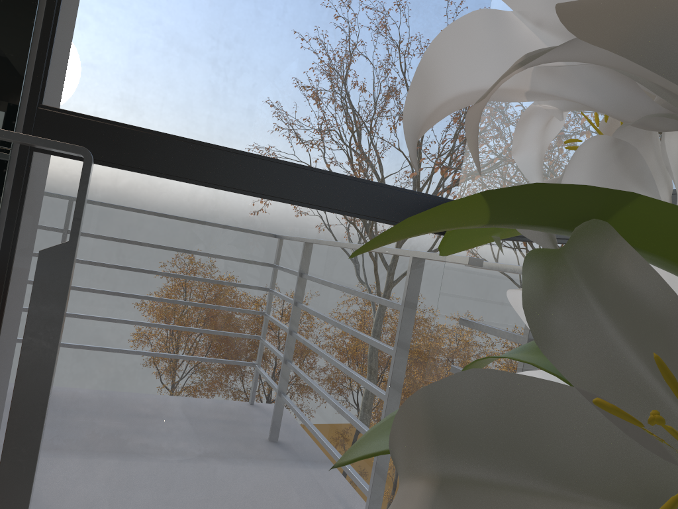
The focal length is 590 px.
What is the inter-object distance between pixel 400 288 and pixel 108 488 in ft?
11.2

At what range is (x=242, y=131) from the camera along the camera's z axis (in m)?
3.84

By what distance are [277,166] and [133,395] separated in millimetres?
5812

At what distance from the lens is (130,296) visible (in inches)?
264

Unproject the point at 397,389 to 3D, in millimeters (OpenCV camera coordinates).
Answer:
(658, 1578, 6591)

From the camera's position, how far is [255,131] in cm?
383

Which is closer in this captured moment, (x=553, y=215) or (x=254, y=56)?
(x=553, y=215)

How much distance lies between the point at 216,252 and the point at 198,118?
2.79 ft

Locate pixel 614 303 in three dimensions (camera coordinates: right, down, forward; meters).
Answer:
(0.09, 0.02, 0.19)

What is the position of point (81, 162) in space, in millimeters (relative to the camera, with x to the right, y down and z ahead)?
(-1451, -483, 3302)

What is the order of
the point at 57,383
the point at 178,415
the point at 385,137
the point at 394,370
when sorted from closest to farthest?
the point at 57,383 < the point at 385,137 < the point at 394,370 < the point at 178,415

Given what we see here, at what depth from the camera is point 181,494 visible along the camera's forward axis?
19.0 feet

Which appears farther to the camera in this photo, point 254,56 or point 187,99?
point 254,56

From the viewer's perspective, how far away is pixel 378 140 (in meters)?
4.18

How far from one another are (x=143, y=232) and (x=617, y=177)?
347 cm

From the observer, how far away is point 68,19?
540cm

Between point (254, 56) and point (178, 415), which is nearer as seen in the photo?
point (254, 56)

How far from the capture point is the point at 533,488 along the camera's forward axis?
20cm

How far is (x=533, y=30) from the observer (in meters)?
0.27

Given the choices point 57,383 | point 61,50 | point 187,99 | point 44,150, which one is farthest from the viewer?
point 61,50

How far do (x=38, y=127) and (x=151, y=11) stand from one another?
2673mm

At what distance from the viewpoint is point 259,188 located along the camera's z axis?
1310 mm

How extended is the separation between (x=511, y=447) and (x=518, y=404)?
0.05 feet
